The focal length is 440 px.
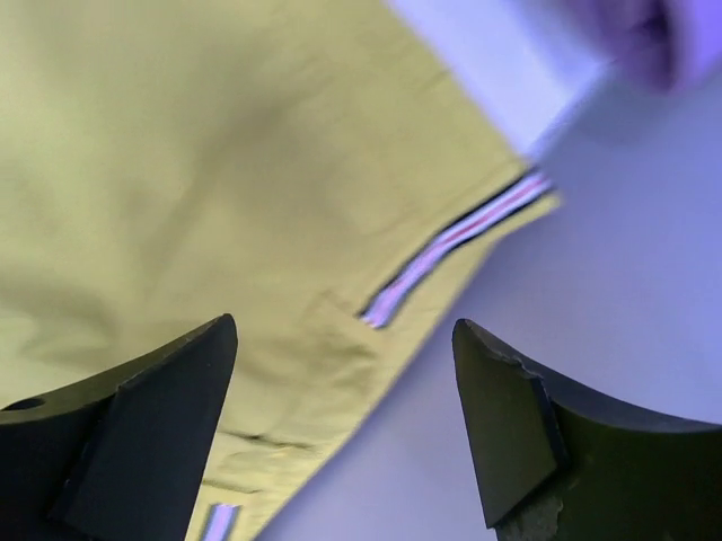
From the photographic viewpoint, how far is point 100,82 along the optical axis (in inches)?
6.96

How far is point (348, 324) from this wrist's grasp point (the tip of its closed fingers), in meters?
0.122

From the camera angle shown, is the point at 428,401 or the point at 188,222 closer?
the point at 188,222

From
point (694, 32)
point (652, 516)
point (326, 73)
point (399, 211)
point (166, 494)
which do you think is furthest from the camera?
point (399, 211)

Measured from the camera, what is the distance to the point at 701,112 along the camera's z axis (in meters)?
0.221

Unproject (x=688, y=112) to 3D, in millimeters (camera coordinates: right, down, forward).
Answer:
(169, -85, 225)

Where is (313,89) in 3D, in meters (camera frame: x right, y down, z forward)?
(-0.022, -0.087, 0.203)

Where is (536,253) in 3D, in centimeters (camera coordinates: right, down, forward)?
(10.0, -1.4, 25.2)

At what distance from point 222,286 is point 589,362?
0.620 feet

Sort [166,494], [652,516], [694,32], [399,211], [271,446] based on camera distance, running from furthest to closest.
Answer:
[271,446] → [399,211] → [694,32] → [166,494] → [652,516]

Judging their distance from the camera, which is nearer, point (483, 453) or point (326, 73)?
point (483, 453)

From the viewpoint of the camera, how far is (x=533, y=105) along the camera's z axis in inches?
9.55

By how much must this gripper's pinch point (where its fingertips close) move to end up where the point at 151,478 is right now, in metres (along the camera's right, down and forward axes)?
(-0.035, 0.023, -0.063)

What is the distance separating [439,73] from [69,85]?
0.535 ft

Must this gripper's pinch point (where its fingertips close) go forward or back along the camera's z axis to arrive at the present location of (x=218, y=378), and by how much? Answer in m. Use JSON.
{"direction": "back", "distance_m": 0.023}

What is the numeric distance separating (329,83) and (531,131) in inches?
4.75

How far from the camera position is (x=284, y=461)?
305 mm

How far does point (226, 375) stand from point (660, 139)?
0.798 ft

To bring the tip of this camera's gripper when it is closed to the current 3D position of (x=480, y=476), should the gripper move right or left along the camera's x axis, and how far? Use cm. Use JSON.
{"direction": "right", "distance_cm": 3.7}

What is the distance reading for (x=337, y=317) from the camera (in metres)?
0.267

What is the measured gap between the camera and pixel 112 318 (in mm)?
224

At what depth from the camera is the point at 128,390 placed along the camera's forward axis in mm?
83

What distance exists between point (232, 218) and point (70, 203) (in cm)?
7.0

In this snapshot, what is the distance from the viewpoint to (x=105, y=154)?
18.9 cm

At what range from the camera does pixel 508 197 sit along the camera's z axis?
247mm

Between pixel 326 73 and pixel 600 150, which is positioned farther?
pixel 600 150

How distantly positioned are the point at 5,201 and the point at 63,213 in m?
0.021
